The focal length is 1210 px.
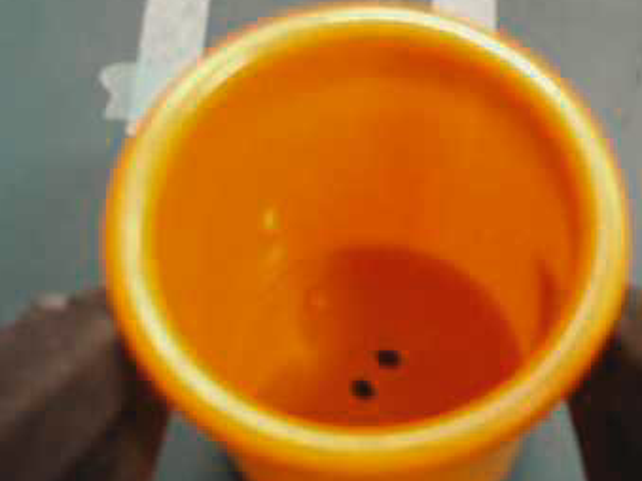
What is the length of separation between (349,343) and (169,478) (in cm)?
3.4

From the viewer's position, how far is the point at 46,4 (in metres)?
0.224

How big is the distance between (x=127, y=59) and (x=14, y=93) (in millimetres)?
21

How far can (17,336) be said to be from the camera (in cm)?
12.8

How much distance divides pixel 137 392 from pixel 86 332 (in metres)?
0.017

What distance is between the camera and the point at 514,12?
0.215 meters

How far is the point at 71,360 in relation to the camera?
0.403 feet

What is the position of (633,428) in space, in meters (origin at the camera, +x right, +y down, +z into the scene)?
(0.034, 0.020, 0.130)

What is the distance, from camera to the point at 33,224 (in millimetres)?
202

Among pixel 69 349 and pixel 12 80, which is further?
pixel 12 80

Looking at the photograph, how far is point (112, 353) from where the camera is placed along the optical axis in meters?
0.135

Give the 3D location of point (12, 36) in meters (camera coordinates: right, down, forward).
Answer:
(-0.056, -0.037, 0.221)

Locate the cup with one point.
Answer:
(370, 260)

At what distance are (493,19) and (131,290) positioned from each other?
4.37 inches

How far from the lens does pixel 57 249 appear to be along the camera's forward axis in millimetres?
199

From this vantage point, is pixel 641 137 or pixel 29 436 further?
pixel 641 137

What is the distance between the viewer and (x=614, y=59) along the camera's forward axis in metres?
0.209
